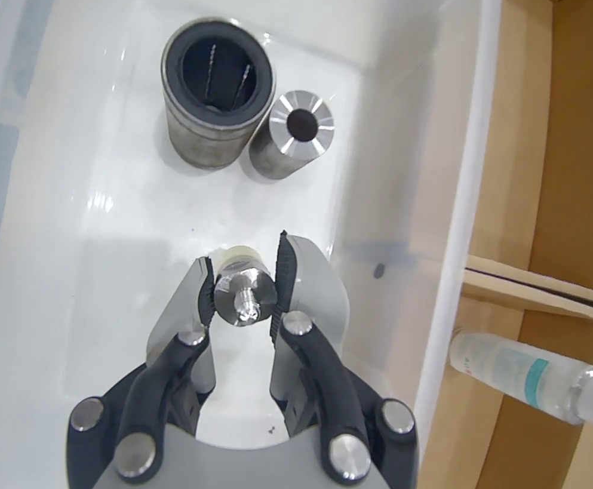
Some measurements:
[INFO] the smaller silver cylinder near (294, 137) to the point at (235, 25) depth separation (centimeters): 4
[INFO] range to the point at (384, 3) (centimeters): 18
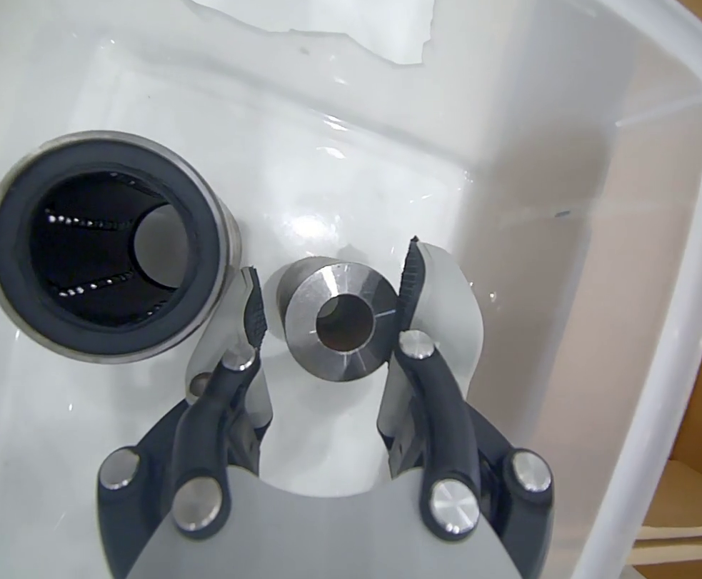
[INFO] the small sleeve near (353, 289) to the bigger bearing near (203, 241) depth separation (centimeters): 3
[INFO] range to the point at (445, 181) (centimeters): 16
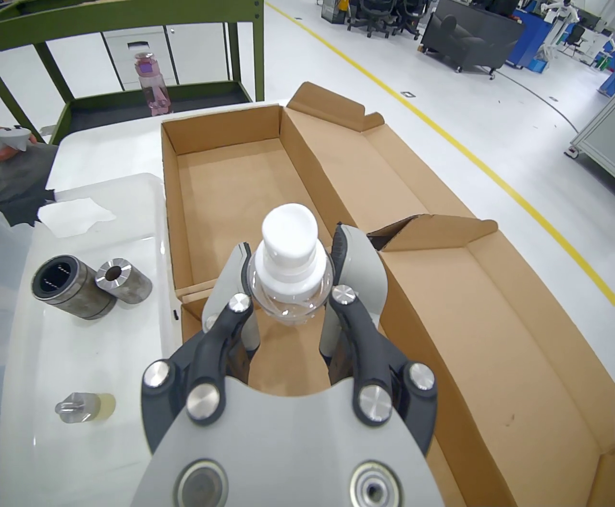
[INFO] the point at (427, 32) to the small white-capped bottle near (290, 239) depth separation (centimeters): 284
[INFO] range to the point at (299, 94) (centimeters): 42
